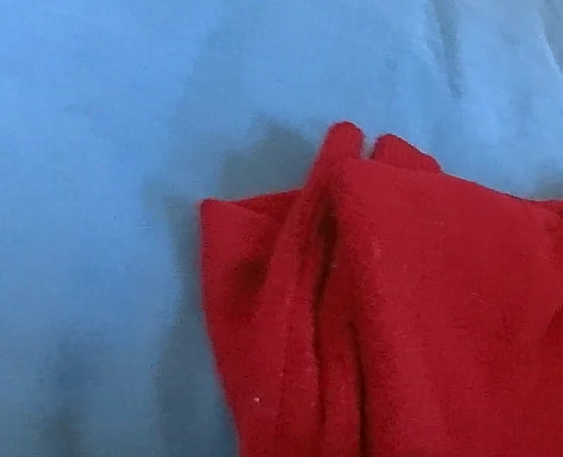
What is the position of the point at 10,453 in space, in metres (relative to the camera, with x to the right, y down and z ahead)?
(-0.066, 0.049, 0.119)

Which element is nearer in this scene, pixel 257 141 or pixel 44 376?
pixel 44 376

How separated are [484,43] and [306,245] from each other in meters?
0.22

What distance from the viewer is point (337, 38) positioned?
258 mm

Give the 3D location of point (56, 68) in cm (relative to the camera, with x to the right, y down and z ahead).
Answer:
(-8.0, -5.9, 18.9)

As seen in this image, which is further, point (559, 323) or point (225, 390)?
point (559, 323)

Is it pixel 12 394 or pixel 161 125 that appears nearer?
pixel 12 394

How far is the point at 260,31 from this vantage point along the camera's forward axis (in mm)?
240

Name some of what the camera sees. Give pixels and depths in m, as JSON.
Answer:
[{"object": "small red garment", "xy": [442, 343], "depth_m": 0.152}, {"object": "blue bedspread", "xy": [18, 126], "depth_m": 0.171}]

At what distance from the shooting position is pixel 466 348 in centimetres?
15.6

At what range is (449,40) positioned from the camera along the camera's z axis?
0.30 m

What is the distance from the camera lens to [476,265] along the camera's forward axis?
174 millimetres

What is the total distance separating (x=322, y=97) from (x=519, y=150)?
0.11 m

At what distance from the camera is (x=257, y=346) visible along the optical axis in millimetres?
143

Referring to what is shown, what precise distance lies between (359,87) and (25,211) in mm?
146

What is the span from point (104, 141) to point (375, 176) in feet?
0.28

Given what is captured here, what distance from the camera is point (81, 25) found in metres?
0.21

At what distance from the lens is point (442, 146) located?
0.791 feet
